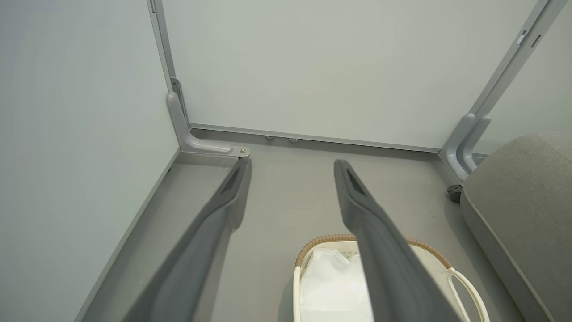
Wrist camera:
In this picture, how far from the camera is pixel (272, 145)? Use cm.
approx. 84.4 centimetres
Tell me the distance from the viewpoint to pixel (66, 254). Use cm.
approx. 30.2 centimetres
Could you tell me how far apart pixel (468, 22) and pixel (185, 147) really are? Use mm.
approx. 850 millimetres
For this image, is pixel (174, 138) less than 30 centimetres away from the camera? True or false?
false
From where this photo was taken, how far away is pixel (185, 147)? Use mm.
approx. 651 millimetres
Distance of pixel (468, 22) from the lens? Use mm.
approx. 546 millimetres
